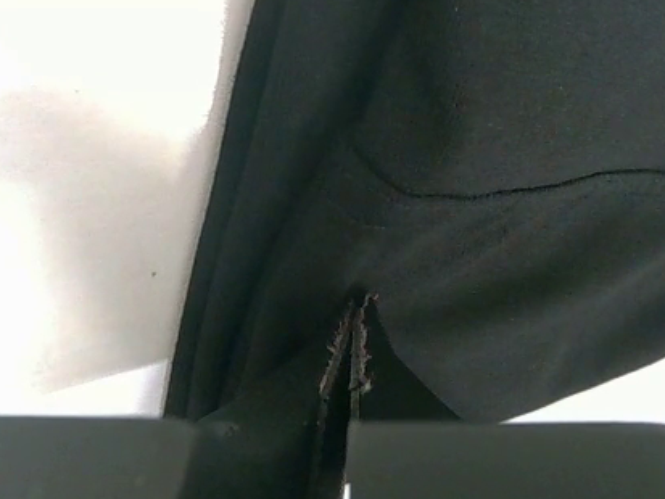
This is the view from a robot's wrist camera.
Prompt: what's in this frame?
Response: A close-up of dark fabric on a pale surface, with the gripper's jaws along the bottom edge.

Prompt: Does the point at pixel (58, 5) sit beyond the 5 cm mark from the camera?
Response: Yes.

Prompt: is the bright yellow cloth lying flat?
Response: The cloth is dark, close to black, not bright yellow, and it has folds in it.

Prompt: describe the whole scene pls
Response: Dark cloth with a curved seam or crease and some folds covers most of the view. A bright white or off-white surface shows on the left and at the lower right. Dark gripper parts sit at the bottom, with ragged, worn-looking edges near the middle.

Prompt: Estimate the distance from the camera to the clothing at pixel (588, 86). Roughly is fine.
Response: 13 cm.

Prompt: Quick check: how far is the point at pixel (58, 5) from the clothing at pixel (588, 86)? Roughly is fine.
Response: 10 cm.

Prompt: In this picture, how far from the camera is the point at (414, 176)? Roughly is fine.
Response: 12 cm.

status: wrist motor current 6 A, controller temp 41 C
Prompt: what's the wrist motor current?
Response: 6 A

